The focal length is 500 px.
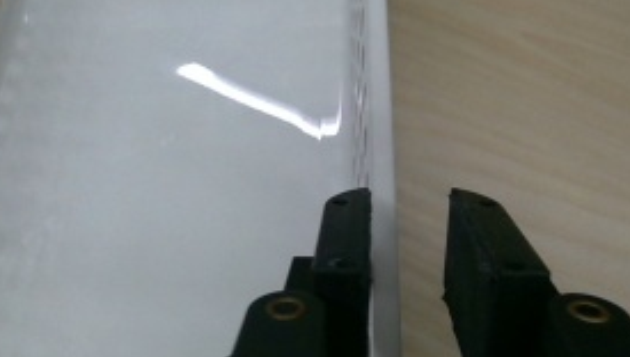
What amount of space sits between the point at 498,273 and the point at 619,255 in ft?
0.456

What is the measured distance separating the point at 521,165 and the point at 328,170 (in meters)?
0.078

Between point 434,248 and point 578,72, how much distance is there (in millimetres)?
107

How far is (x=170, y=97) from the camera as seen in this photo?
0.699ft

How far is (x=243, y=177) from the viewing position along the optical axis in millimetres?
198

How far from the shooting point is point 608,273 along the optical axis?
176 millimetres

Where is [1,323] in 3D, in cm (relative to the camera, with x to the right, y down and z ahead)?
(-11.1, 5.2, 18.5)

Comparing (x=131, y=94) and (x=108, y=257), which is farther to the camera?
(x=131, y=94)

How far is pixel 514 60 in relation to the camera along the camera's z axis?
21.8 cm

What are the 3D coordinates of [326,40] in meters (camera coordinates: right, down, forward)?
(0.006, -0.060, 0.219)

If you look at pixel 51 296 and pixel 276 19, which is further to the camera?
pixel 276 19

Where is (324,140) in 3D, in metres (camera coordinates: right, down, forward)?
(0.004, -0.015, 0.202)

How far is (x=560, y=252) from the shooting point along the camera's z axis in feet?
0.592

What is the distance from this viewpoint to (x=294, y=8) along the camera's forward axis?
0.226 metres

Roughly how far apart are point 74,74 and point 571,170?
21.1cm

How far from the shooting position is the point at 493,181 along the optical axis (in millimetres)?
194

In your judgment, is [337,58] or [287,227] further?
[337,58]

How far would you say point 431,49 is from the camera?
8.78 inches

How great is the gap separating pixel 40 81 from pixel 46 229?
67 millimetres

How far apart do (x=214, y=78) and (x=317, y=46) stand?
0.151ft

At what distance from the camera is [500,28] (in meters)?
0.225
